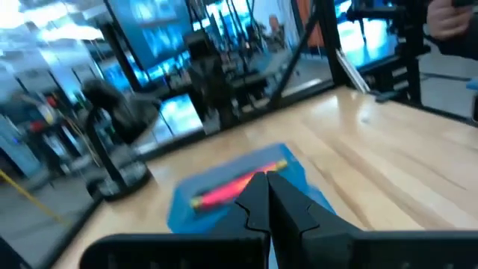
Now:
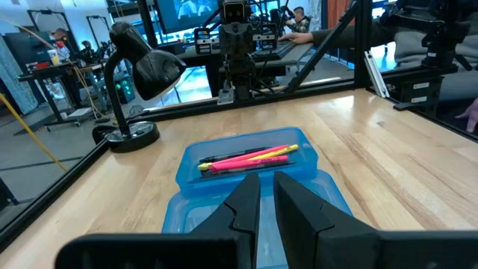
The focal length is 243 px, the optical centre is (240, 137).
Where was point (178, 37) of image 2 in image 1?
[157, 73]
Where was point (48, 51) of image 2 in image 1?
[40, 112]
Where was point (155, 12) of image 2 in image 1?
[131, 54]
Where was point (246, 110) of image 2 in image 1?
[234, 131]
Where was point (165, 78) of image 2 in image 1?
[144, 119]
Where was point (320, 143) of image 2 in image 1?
[308, 153]
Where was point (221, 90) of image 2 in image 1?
[207, 116]
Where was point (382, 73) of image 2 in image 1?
[359, 67]
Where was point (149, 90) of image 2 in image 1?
[131, 134]
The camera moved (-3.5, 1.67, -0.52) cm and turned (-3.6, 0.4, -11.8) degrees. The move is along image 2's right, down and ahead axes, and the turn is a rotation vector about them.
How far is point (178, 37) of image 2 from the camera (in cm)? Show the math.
Match in image 1: (157, 73)
Lens distortion: small
Without the rotation = (157, 73) rotated by (3.6, -0.4, 11.8) degrees = (170, 40)
Disparity in x = 170 - 178 = -8 px, too small to triangulate
Depth ≈ 122.9 cm
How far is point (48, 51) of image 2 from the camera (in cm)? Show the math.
Match in image 1: (40, 112)
Lens distortion: small
Without the rotation = (40, 112) rotated by (3.6, -0.4, 11.8) degrees = (45, 55)
Disparity in y = 55 - 51 = 4 px, too small to triangulate
Depth ≈ 402.0 cm
